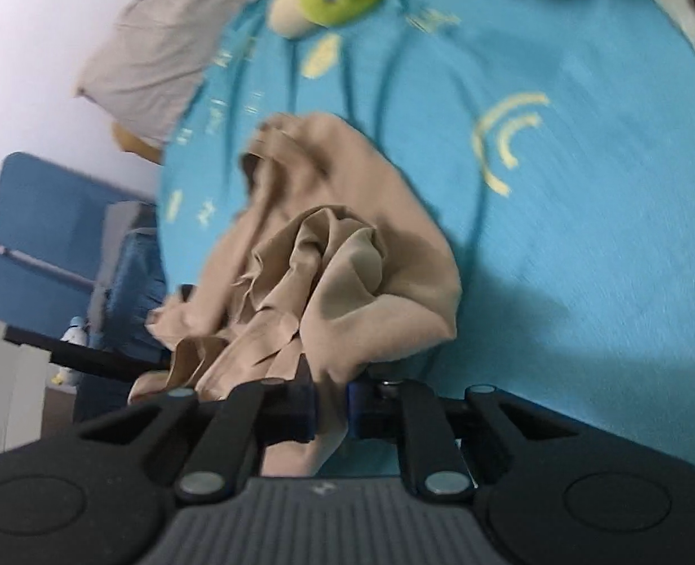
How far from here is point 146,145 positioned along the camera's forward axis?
1.053 m

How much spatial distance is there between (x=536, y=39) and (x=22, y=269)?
1647 mm

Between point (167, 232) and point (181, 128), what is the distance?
296 millimetres

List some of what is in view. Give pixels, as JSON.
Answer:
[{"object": "garment", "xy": [329, 262]}]

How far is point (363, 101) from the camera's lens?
35.9 centimetres

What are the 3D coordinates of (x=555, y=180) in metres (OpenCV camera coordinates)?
(0.111, -0.052, 0.198)

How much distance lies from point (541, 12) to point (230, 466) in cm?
34.2

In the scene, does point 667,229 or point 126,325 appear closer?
point 667,229

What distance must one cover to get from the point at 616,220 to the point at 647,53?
0.111 m

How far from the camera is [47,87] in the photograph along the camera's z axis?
929mm

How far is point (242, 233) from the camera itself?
1.165ft

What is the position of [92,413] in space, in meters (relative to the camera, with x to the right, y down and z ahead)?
(-0.855, 0.454, 1.180)

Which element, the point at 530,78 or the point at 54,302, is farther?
the point at 54,302

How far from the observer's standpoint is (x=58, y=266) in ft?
4.065

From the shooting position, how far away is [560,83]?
0.679ft

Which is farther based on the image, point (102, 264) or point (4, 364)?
point (102, 264)

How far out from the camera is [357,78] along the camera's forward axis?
1.258ft

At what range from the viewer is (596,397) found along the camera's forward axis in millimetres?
156
